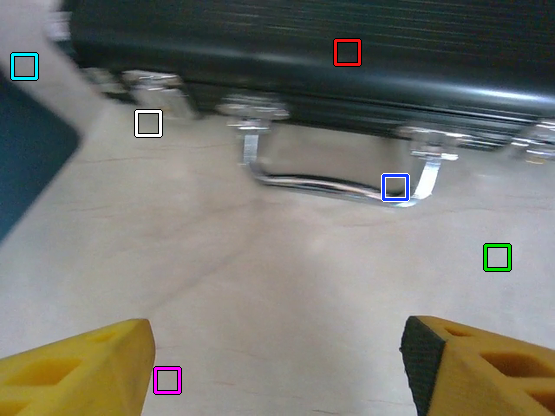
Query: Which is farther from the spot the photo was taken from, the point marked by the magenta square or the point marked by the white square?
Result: The point marked by the white square.
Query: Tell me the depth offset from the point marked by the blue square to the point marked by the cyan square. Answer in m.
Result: 0.037 metres.
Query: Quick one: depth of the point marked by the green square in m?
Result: 0.185 metres.
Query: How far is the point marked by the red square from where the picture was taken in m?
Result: 0.147 metres.
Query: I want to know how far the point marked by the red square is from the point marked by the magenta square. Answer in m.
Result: 0.185 metres.
